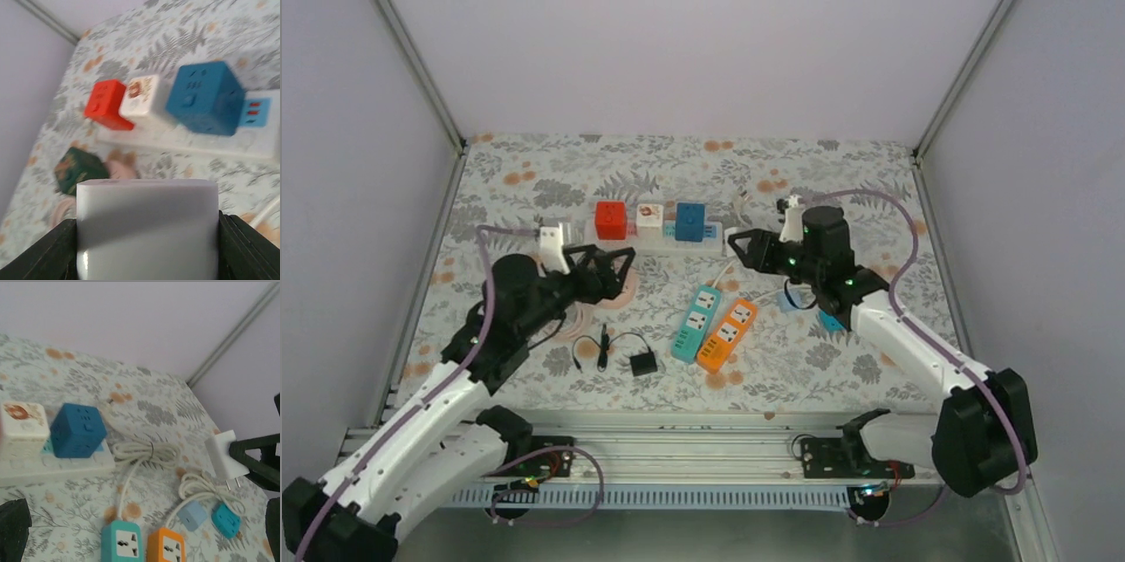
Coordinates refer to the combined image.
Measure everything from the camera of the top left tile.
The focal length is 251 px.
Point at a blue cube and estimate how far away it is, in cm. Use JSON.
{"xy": [204, 96], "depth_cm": 24.7}
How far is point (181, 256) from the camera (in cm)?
8.4
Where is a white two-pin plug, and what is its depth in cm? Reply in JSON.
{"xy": [147, 228], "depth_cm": 8.4}
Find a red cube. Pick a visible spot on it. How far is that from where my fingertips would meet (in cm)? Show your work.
Where the fingertips would meet: at (151, 231), depth ~ 9.5 cm
Red cube: at (105, 105), depth ~ 35.9 cm
Ahead = object depth - fingertip depth = 35.9 - 9.5 = 26.4 cm
Right of the fingertips ~ -6.1 cm
Down from the fingertips ~ -8.7 cm
Total distance = sqrt(ahead**2 + right**2 + down**2) = sqrt(26.4**2 + (-6.1)**2 + (-8.7)**2) = 28.5 cm
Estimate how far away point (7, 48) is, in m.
0.677
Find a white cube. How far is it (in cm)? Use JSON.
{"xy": [146, 99], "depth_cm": 30.5}
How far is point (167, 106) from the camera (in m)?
0.274
